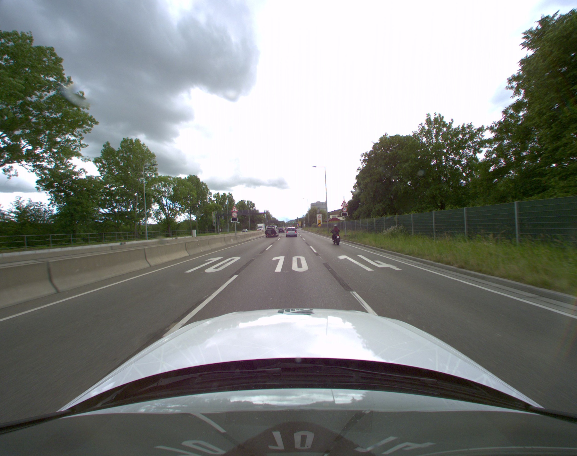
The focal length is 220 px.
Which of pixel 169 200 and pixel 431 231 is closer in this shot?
pixel 431 231

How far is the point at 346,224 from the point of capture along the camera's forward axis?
3631cm

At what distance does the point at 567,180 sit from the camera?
33.2 feet

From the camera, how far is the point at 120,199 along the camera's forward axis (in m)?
33.2

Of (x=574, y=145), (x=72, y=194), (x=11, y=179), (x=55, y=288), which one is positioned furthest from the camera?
(x=72, y=194)

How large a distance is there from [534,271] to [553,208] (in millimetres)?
3922

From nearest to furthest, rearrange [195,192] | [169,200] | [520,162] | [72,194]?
[520,162] < [72,194] < [169,200] < [195,192]

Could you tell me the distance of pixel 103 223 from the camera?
35180 millimetres

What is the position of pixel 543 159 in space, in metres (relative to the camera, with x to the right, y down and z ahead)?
(13.21, -3.47, 11.37)

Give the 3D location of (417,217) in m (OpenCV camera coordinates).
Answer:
(8.90, -0.65, 15.33)

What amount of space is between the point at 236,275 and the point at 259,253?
19.2 feet

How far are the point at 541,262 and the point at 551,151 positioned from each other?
988 centimetres

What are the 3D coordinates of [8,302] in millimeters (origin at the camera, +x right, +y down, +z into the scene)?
(-5877, 1540, 4464)

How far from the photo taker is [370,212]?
3382 cm

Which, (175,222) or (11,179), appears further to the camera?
(175,222)

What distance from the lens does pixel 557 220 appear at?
7140 mm

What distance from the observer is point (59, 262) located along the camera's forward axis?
568 centimetres

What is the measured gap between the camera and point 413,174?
83.0 ft

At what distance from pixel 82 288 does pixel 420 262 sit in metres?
11.1

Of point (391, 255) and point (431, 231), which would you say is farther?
point (431, 231)

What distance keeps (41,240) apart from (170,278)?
31.8 metres

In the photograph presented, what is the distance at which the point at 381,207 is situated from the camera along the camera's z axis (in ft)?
93.7

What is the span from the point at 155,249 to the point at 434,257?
11792mm
